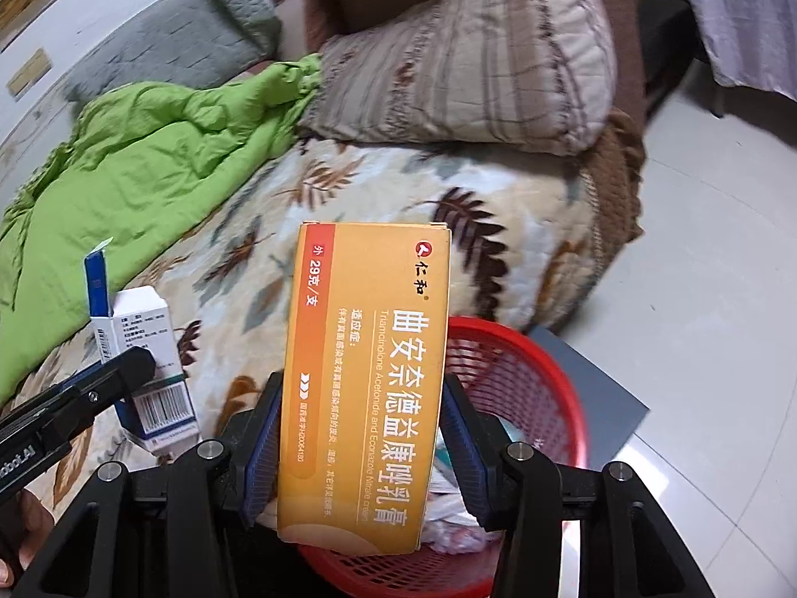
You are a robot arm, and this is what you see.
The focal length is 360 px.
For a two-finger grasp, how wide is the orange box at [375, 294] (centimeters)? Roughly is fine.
5 cm
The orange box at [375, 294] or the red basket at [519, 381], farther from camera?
the red basket
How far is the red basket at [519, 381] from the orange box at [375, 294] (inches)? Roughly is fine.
8 in
